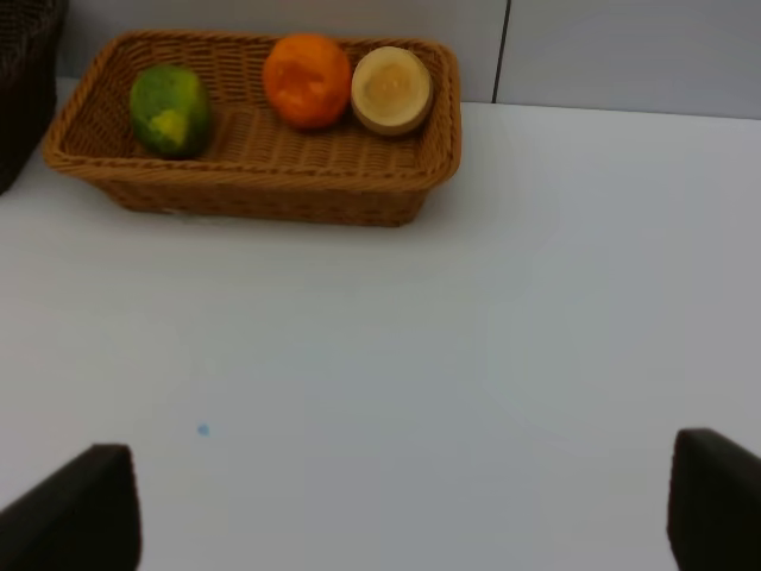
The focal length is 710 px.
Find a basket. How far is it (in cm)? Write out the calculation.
Location: (256, 184)
Opposite edges: (53, 120), (462, 135)
Size in the image = √((462 - 53)² + (135 - 120)²) = 409 px
Real size ≈ 29.4 cm
Depth = focal length × real size / size in the image = 710 × 29.4 / 409 = 51.0 cm
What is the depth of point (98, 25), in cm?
63.9
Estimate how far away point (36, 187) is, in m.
0.572
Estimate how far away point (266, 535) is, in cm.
38.1
